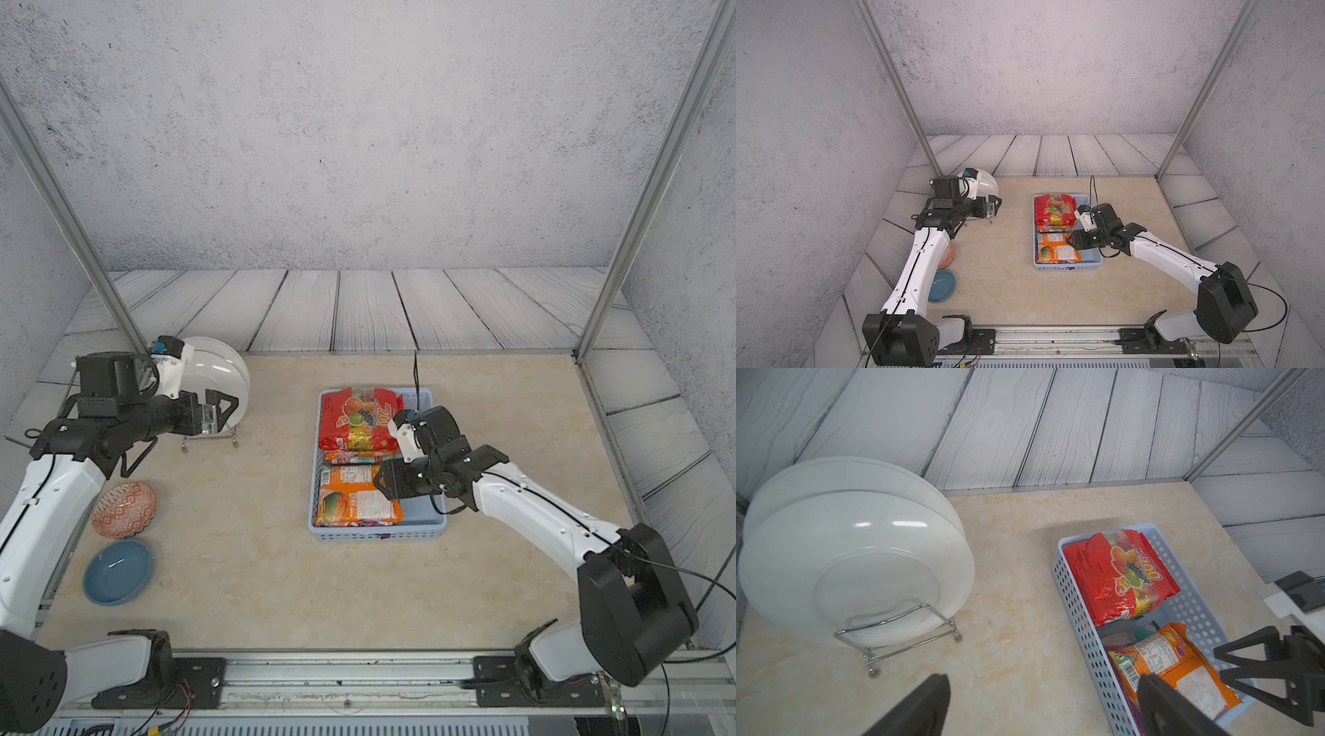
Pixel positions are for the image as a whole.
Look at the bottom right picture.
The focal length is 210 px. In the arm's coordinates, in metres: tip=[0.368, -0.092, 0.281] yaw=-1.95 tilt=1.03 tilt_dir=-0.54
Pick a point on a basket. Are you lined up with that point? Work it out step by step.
Basket: at (1080, 623)
Spot straight below the gripper: (995, 690)
Error right in the picture ~ 0.134 m
Error up in the picture ~ 0.093 m
Picture right, in the arm's axes = (cos(yaw), sin(yaw)) = (cos(-1.95), sin(-1.95)) = (-0.370, -0.929)
Picture up, in the arm's axes = (-sin(yaw), cos(yaw)) = (0.929, -0.370)
Move = error right * picture right + error up * picture up = 0.134 * (-0.370, -0.929) + 0.093 * (0.929, -0.370) = (0.037, -0.159) m
New position = tip + move = (0.368, -0.092) + (0.037, -0.159) = (0.405, -0.251) m
Length of the move = sqrt(0.037**2 + (-0.159)**2) = 0.163 m
Lined up (within 0.02 m)? 0.163 >= 0.02, so no
